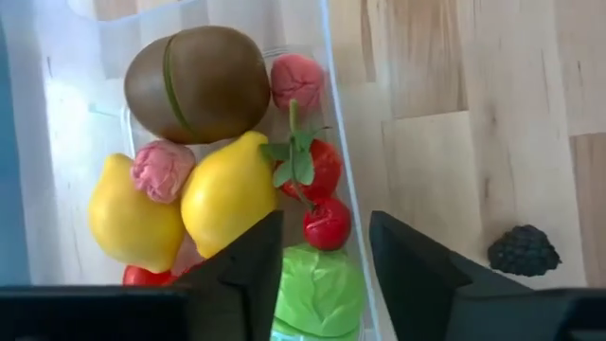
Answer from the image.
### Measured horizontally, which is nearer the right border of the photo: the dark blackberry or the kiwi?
The dark blackberry

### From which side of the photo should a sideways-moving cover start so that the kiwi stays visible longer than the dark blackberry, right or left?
Right

